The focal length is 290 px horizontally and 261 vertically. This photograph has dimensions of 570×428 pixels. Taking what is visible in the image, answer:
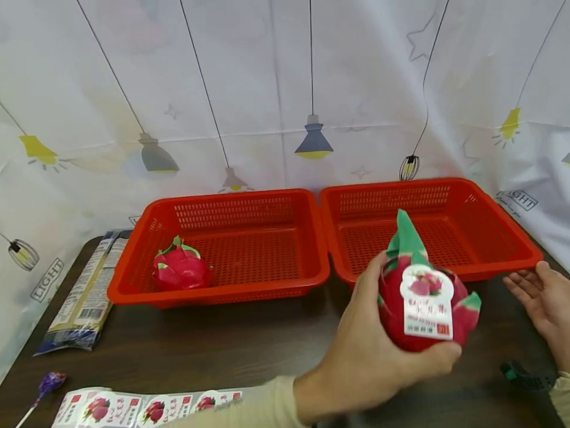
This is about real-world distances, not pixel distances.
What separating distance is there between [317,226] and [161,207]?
34.1cm

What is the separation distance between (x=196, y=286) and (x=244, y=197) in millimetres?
239

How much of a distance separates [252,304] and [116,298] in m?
0.220

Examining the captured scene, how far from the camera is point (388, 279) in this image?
0.285 meters

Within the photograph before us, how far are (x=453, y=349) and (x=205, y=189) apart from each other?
0.553 m

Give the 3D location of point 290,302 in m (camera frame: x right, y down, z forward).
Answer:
(0.011, 0.184, 0.548)

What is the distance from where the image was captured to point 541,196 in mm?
595

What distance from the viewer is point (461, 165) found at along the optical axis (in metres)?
0.607

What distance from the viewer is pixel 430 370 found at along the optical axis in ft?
0.701

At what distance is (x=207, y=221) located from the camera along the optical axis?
69.6cm

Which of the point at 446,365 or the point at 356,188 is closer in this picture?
the point at 446,365

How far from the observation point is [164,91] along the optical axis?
1.621 feet

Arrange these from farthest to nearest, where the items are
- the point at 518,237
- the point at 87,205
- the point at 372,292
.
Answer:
the point at 87,205
the point at 518,237
the point at 372,292

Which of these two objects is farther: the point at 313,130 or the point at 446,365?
the point at 313,130

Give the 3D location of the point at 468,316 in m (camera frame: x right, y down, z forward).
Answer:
(0.156, 0.097, 0.236)

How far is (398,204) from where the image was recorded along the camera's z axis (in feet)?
2.146

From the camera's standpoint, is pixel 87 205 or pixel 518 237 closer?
pixel 518 237

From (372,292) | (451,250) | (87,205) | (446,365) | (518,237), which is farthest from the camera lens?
(87,205)

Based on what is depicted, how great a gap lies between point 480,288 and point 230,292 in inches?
18.37

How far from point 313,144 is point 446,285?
39.3 cm

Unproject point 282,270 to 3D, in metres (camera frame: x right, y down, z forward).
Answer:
(-0.005, 0.127, 0.596)

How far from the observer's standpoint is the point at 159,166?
1.994ft

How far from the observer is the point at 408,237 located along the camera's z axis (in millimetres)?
326
